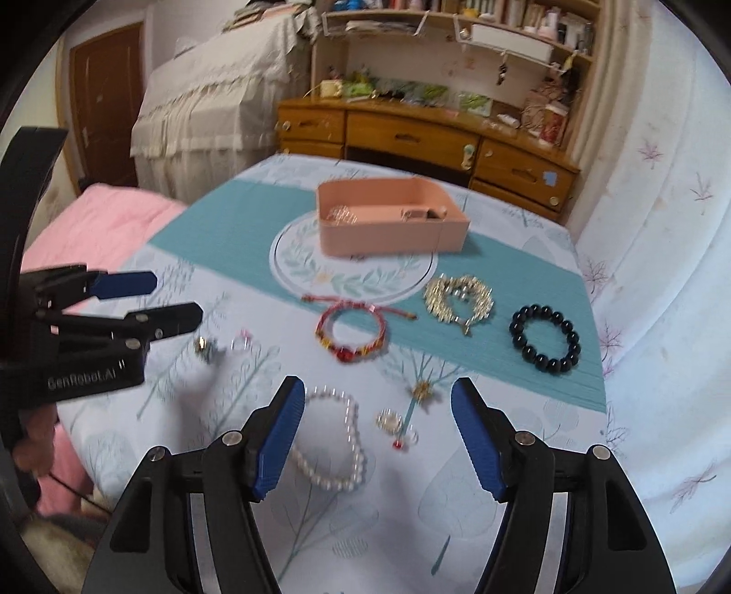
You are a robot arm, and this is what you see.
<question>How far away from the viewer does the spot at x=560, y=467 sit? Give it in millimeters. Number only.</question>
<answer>63</answer>
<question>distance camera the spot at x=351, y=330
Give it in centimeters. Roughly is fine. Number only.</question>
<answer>25</answer>
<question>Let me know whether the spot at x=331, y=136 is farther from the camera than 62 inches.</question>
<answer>No.</answer>
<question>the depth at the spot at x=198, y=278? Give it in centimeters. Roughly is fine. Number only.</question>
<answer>28</answer>
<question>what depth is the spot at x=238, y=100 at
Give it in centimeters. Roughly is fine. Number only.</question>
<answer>84</answer>
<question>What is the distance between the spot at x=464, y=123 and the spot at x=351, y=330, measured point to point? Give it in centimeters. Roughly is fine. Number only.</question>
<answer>86</answer>
